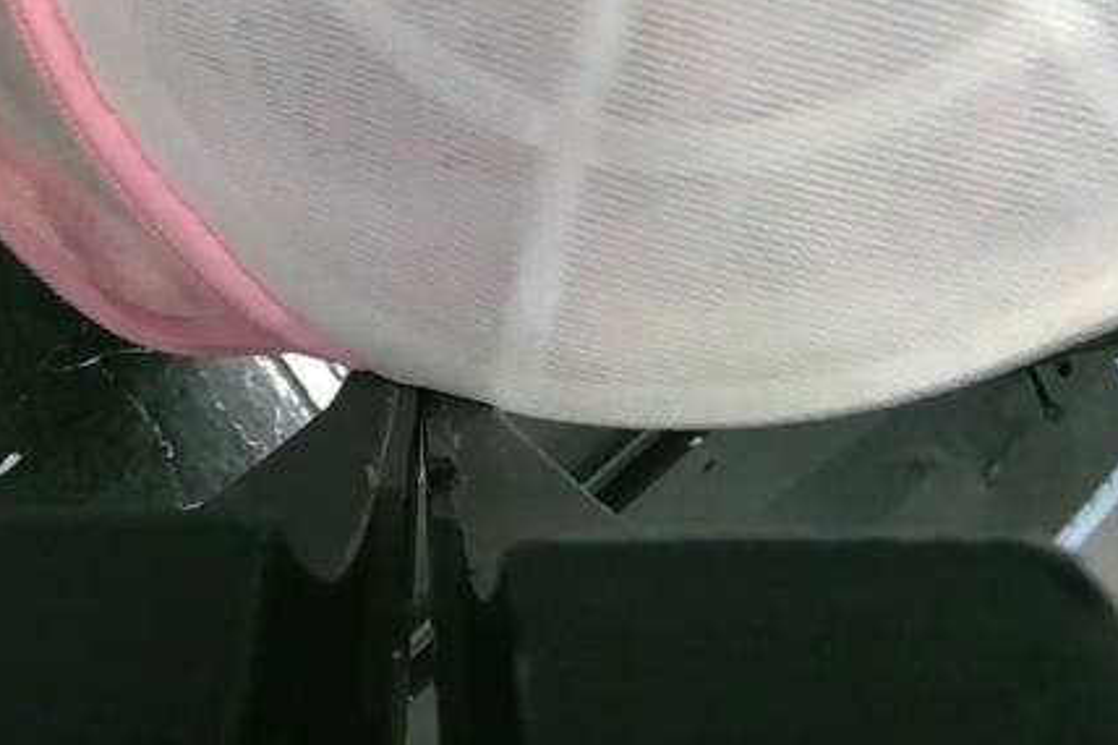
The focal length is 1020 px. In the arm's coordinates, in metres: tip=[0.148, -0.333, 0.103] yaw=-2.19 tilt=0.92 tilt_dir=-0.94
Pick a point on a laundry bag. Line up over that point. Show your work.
Laundry bag: pixel (505, 1)
Going straight down, the gripper lands at: (424, 364)
Error right in the image ~ -0.014 m (measured in the arm's xy plane; from this camera angle, the point appears right of the landing spot)
Error up in the image ~ 0.042 m
Image right, in the arm's axes = (cos(yaw), sin(yaw)) = (cos(-2.19), sin(-2.19)) = (-0.580, -0.814)
Image up, in the arm's axes = (-sin(yaw), cos(yaw)) = (0.814, -0.580)
Move = error right * image right + error up * image up = -0.014 * (-0.580, -0.814) + 0.042 * (0.814, -0.580) = (0.042, -0.013) m
New position = tip + move = (0.148, -0.333) + (0.042, -0.013) = (0.190, -0.346) m
Length of the move = sqrt(0.042**2 + (-0.013)**2) = 0.044 m
Lined up before the move (within 0.02 m)? 0.044 >= 0.02, so no
